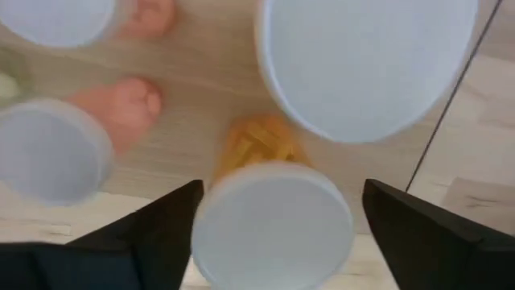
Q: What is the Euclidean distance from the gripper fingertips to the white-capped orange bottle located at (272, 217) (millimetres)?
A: 39 millimetres
